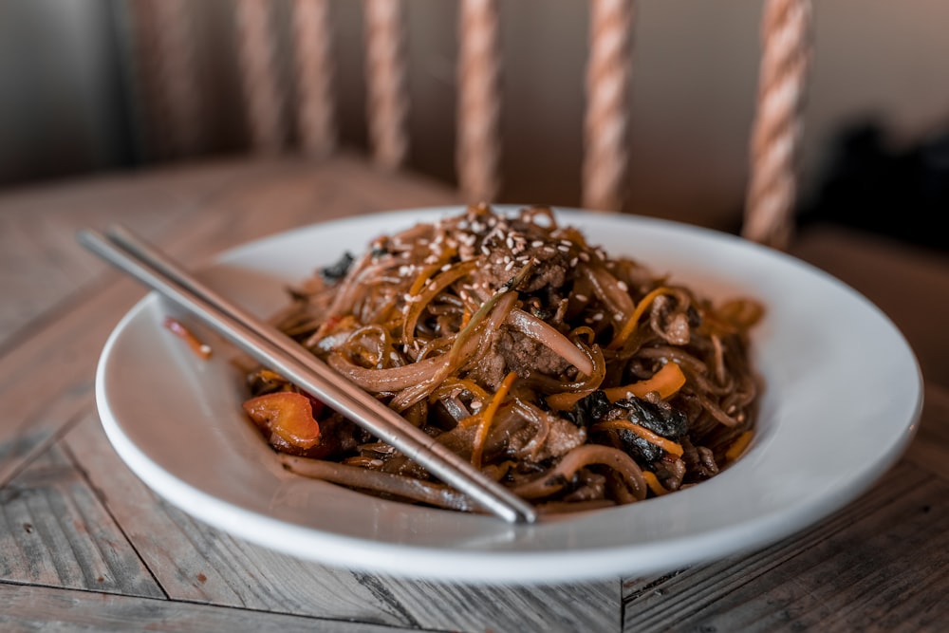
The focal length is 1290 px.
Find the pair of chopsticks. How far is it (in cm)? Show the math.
Location: (301, 366)
Opposite edges: (84, 230), (532, 522)
Apparent size = sqrt((532 - 84)**2 + (522 - 230)**2) = 535 px
True size ~ 17.4 cm
Depth = focal length * true size / apparent size = 1290 * 17.4 / 535 = 42.0 cm
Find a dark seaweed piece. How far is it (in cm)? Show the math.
Location: (652, 422)
Opposite edges: (620, 440), (684, 413)
Apparent size = sqrt((684 - 620)**2 + (440 - 413)**2) = 69 px
True size ~ 2.2 cm
Depth = focal length * true size / apparent size = 1290 * 2.2 / 69 = 41.1 cm
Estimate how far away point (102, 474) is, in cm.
45.5
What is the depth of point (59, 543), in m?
0.417
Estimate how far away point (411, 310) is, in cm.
44.5
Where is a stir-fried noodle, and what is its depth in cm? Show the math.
Location: (517, 364)
Opposite edges: (255, 368), (756, 383)
Apparent size = sqrt((756 - 255)**2 + (383 - 368)**2) = 501 px
True size ~ 16.8 cm
Depth = focal length * true size / apparent size = 1290 * 16.8 / 501 = 43.3 cm
